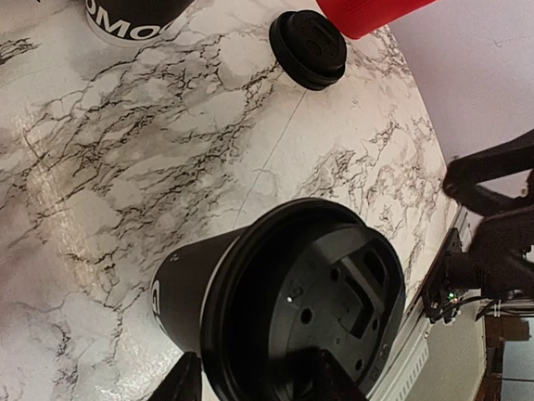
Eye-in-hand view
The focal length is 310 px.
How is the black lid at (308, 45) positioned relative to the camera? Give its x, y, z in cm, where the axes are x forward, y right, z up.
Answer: (26.6, 5.2, 14.7)
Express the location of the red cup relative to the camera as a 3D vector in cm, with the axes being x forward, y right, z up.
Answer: (31.4, 13.0, 24.1)
